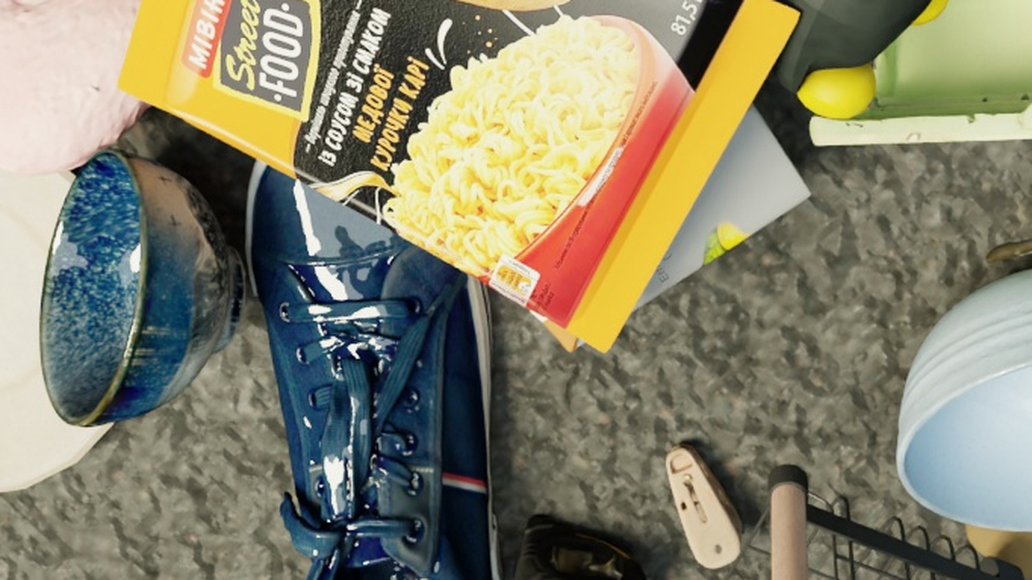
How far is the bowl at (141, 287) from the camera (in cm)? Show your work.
Endpoints: (113, 150), (113, 423)
Real size: about 11.5 cm
Size in pixels = 423 - 150 = 273 px
Focal length: about 1390 px
Depth = focal length * real size / size in pixels = 1390 * 11.5 / 273 = 58.6 cm
